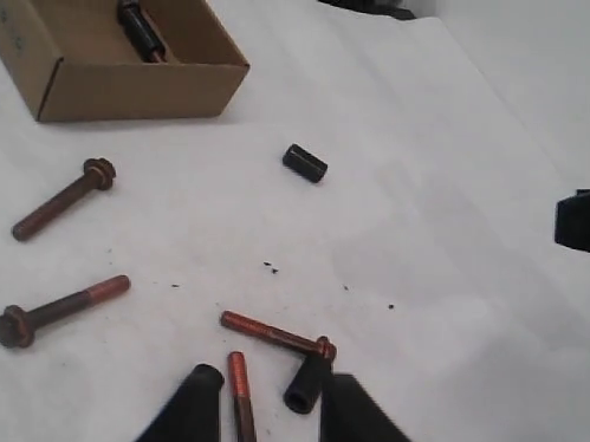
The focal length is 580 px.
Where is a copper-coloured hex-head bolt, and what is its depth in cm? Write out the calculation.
Position in the image: (235, 322)
Edges: (220, 320), (336, 351)
Span in the image = sqrt((336 - 220)^2 + (351 - 320)^2) = 120 px
Physical span: about 7.4 cm
Distance from the camera = focal length * physical span / span in the image = 580 * 7.4 / 120 = 35.8 cm
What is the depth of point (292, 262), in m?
0.405
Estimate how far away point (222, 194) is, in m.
0.408
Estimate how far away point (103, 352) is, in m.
0.292
